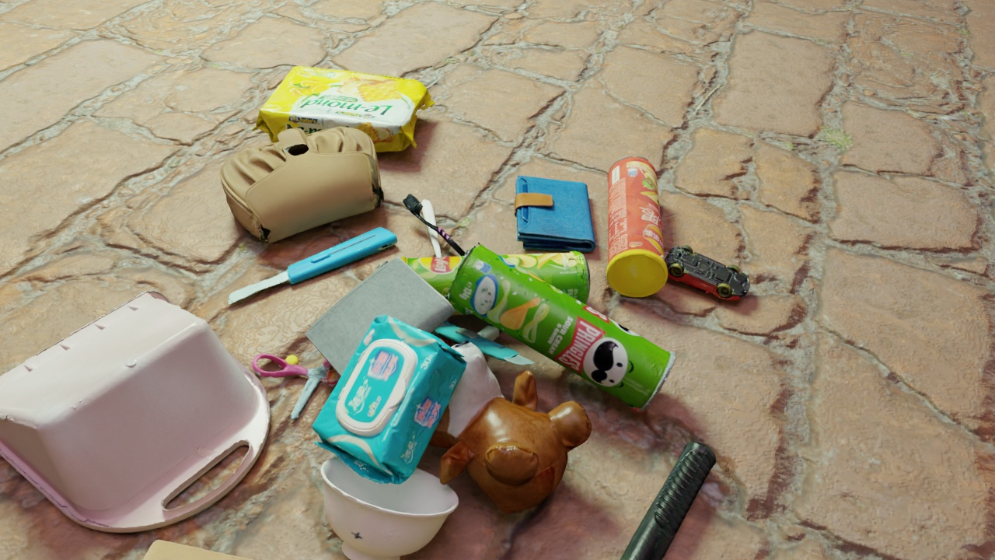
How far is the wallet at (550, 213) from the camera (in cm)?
95.9
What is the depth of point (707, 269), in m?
0.863
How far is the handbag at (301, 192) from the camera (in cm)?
93.6
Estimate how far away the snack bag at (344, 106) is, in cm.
109.7
